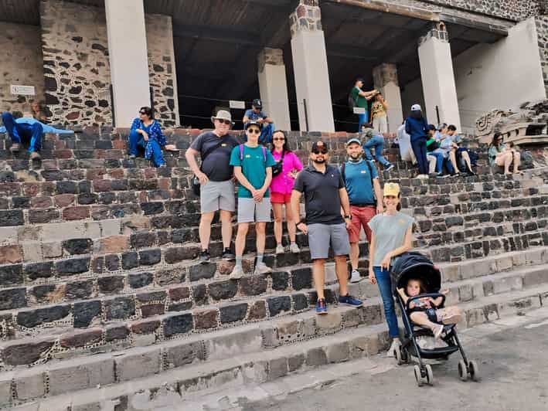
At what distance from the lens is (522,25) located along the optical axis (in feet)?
43.2

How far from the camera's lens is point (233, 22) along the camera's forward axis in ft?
37.8

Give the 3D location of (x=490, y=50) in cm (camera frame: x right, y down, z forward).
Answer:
(749, -537, 1410)

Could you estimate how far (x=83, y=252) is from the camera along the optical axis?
13.2 ft

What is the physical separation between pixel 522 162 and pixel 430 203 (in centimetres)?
427

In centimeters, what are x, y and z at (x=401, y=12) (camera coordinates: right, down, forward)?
(363, -548, 1158)

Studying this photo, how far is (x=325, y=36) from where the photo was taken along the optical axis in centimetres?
1291

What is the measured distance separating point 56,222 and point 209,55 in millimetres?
10080

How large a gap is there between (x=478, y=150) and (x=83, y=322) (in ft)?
30.5

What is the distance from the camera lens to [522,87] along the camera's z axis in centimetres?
1312

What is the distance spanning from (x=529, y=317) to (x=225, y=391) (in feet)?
10.9

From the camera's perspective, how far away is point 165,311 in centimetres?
357

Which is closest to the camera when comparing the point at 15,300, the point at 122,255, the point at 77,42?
the point at 15,300

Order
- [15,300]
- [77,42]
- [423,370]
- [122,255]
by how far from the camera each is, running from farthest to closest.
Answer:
[77,42], [122,255], [15,300], [423,370]

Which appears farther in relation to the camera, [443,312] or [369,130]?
[369,130]

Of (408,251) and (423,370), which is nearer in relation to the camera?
(423,370)

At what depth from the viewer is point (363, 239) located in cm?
520

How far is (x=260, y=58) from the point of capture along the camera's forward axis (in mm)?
12641

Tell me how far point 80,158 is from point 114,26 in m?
3.87

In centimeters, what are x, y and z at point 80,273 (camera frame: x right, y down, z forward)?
(-178, 62, 375)

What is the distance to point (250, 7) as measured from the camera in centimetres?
1088

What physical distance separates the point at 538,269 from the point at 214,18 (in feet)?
32.5

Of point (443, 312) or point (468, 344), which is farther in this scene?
point (468, 344)
